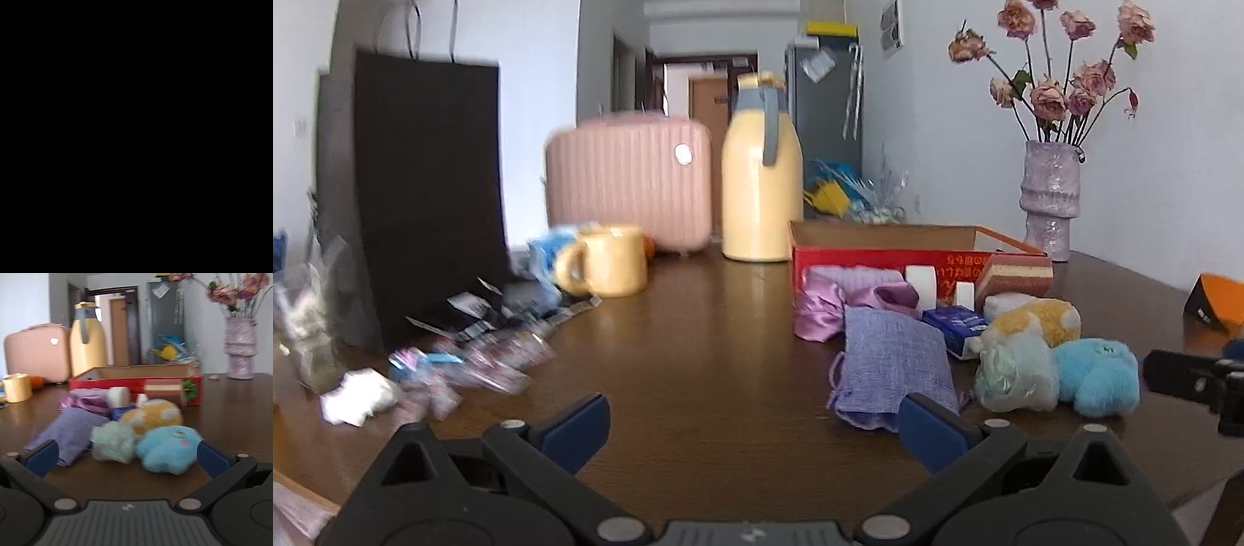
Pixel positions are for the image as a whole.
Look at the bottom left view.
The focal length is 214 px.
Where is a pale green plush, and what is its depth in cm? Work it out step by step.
Position in the image: (112, 442)
Edge pixels: (90, 439), (135, 444)
Size in the image = sqrt((135 - 90)^2 + (444 - 439)^2) = 45 px
Real size ≈ 6.1 cm
Distance from the camera = focal length * real size / size in the image = 214 * 6.1 / 45 = 29.0 cm
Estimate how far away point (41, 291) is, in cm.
277.2
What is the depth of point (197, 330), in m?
2.33
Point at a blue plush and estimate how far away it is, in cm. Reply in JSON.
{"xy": [168, 448], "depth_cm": 26.1}
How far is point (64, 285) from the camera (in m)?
3.35
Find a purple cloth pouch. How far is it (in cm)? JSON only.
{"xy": [71, 431], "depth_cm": 33.1}
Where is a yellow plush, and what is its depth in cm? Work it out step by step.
Position in the image: (152, 415)
Edge pixels: (125, 423), (179, 408)
Size in the image = sqrt((179 - 125)^2 + (423 - 408)^2) = 56 px
Real size ≈ 8.8 cm
Distance from the camera = focal length * real size / size in the image = 214 * 8.8 / 56 = 33.6 cm
